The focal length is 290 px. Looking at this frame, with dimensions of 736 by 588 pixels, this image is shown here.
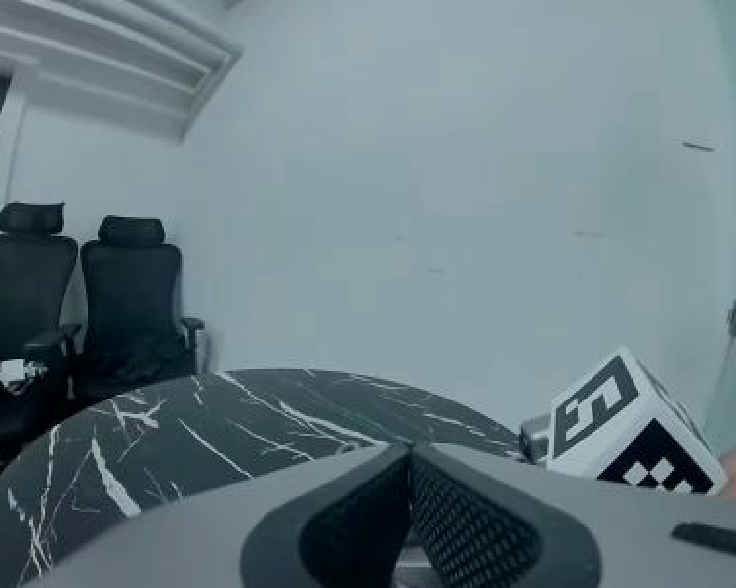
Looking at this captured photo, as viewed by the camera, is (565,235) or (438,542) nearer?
(438,542)

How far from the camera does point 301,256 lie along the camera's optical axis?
3.426 feet

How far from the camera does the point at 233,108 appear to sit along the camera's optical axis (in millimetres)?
1308

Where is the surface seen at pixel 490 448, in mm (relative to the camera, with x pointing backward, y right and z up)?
(-440, 206, -266)

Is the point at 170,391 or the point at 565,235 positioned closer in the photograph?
the point at 170,391

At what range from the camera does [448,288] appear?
765mm

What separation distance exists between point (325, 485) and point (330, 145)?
1064 millimetres

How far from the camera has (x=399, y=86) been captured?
82.5 centimetres

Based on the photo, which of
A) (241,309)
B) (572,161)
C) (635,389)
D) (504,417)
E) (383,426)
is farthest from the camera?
(241,309)

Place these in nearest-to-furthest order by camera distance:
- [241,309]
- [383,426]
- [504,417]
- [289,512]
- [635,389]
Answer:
1. [289,512]
2. [635,389]
3. [383,426]
4. [504,417]
5. [241,309]

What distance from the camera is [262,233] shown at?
1.16m

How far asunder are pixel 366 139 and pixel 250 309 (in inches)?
31.52

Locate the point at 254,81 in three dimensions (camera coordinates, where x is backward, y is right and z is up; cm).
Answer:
(-122.6, -56.4, 101.2)

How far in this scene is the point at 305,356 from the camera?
1.05 m

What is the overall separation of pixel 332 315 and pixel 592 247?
0.78m

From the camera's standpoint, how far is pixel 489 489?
0.228ft

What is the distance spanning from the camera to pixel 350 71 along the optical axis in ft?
3.04

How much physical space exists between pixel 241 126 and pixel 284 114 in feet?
1.00

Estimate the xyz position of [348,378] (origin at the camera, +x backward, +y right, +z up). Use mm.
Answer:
(-696, -49, -202)

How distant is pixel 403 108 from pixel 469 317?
660mm

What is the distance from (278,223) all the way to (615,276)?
43.17 inches

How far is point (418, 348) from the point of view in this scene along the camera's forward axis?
0.82 meters
